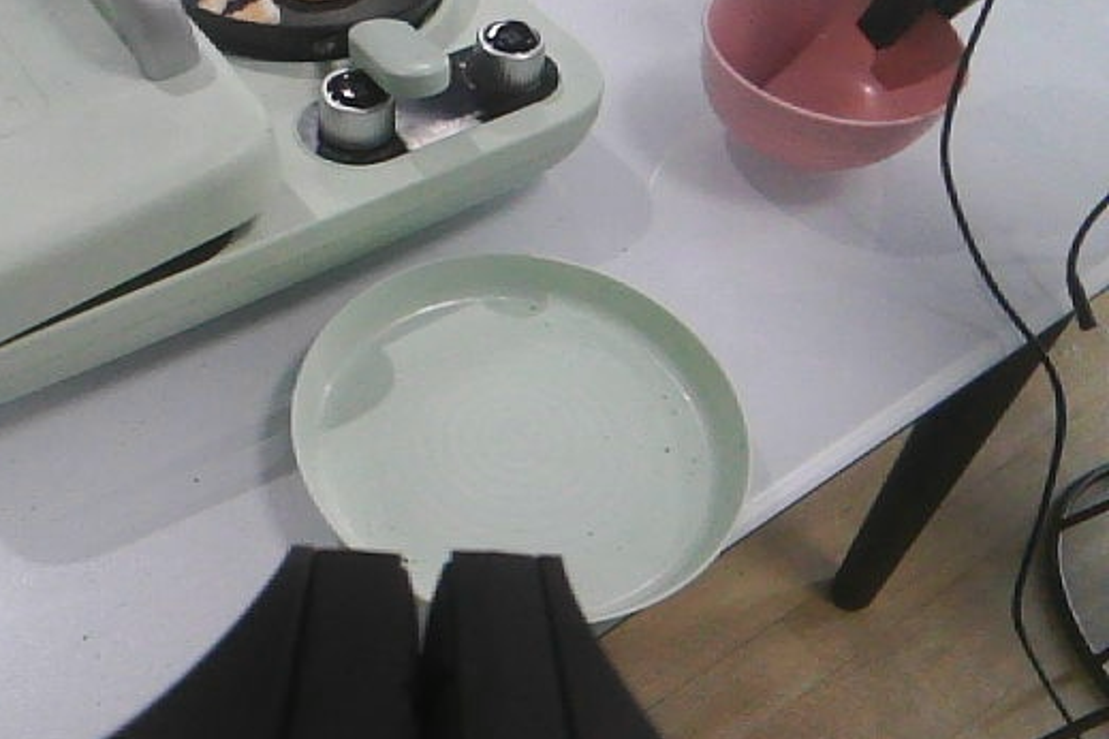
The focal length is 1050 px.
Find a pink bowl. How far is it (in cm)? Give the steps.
Pixel: (774, 9)
Endpoints: (703, 27), (943, 107)
Size in the image = √((943 − 703)² + (107 − 27)²) = 253 px
True size ≈ 13.0 cm
Depth = focal length × true size ÷ size in the image = 1050 × 13.0 ÷ 253 = 54.0 cm
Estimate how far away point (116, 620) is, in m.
0.382
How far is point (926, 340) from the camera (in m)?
0.497
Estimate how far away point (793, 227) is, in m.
0.538
